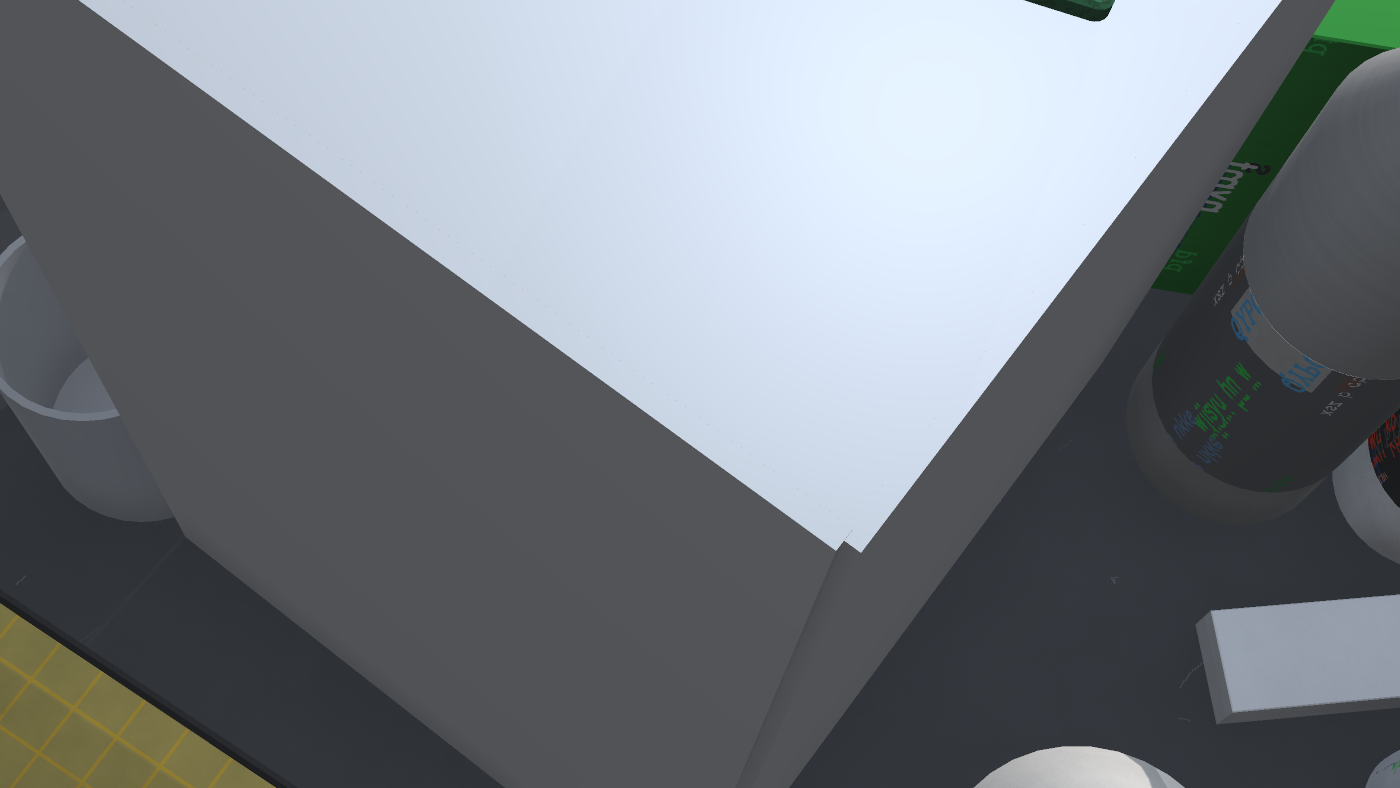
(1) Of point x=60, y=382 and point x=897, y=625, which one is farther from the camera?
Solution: point x=60, y=382
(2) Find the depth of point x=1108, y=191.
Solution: 35.8 cm
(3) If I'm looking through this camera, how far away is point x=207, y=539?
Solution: 75.6 cm
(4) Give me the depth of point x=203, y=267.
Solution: 44.7 cm
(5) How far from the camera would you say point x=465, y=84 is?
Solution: 35.8 cm
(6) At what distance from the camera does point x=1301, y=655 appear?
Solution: 77.9 cm
